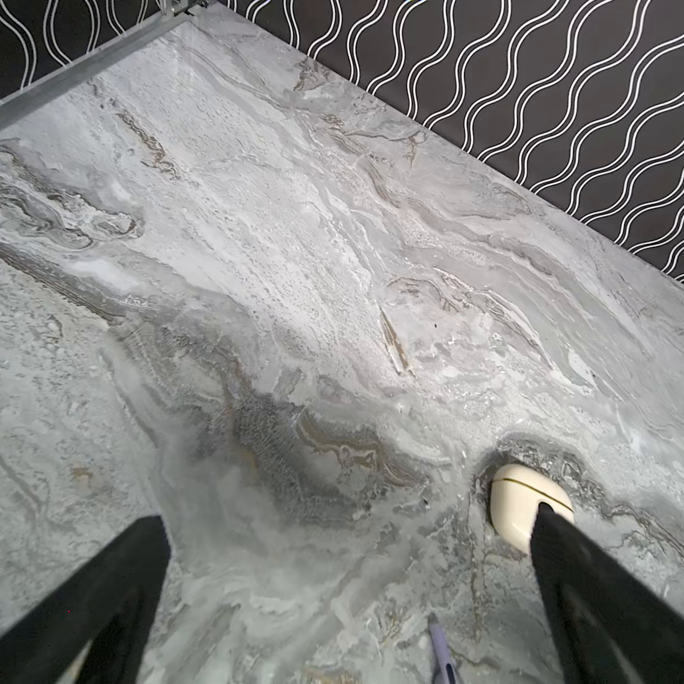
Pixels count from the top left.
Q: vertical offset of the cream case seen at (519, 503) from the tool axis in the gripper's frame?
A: Go 0.105 metres down.
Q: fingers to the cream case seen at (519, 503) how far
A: It measures 0.174 metres.
